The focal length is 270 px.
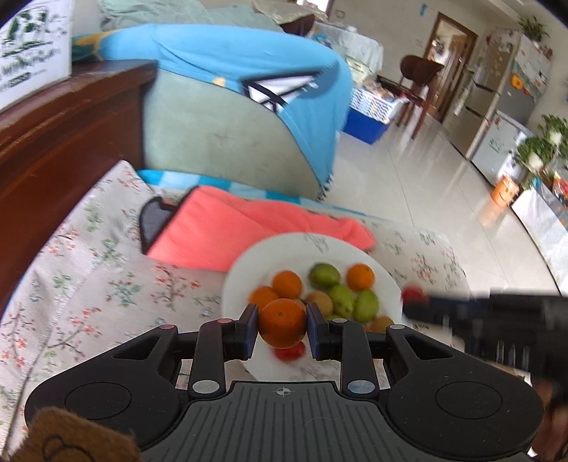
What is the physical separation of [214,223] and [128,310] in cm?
13.3

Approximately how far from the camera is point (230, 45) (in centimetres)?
27.6

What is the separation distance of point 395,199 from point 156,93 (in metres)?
1.136

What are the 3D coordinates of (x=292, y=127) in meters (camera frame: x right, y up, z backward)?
(0.011, 0.166, -0.345)

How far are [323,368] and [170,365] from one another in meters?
0.173

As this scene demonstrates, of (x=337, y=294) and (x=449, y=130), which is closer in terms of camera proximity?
(x=337, y=294)

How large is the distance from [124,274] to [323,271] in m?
0.213

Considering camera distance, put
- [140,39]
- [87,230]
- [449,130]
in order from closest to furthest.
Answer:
[87,230] → [140,39] → [449,130]

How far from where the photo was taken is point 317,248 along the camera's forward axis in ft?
1.038

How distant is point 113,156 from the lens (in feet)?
1.002

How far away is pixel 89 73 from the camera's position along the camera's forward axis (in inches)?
8.44

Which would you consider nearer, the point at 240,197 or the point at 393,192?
the point at 240,197

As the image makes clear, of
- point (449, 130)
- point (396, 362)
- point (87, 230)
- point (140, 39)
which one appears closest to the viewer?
point (396, 362)

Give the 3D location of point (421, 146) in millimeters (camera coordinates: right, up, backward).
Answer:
(1250, 902, -2064)

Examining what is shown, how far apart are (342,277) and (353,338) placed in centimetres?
21.5

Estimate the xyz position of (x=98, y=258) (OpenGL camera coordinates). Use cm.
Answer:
(-20.9, -1.4, -24.5)

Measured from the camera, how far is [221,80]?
30.9 cm

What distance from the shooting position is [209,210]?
296mm

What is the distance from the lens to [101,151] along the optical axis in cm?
27.4

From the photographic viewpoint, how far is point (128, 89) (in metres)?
0.275

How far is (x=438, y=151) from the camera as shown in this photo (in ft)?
7.142

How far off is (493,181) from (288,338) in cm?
281.6

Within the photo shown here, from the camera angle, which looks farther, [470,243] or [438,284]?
[470,243]
